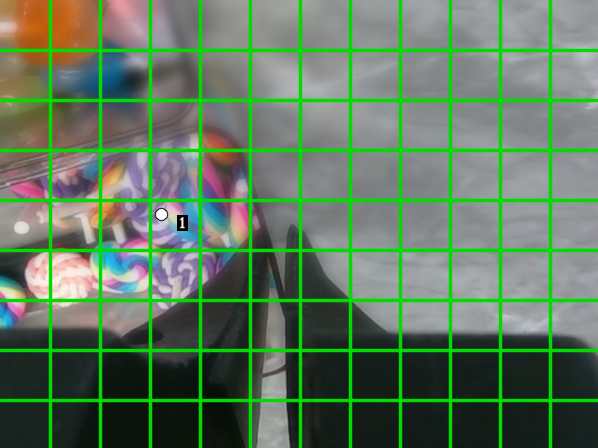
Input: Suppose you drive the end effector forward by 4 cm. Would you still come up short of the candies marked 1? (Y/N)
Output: N.
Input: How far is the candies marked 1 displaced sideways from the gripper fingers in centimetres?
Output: Left 4.0 cm.
